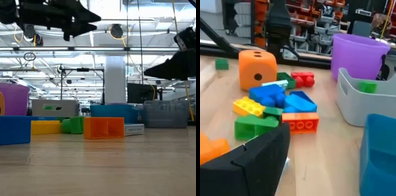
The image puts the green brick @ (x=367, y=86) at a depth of 399 millimetres.
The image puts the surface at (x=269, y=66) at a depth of 411 millimetres.
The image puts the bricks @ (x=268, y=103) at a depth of 355 millimetres.
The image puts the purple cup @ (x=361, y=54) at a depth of 463 millimetres.
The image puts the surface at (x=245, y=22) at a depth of 2603 millimetres.
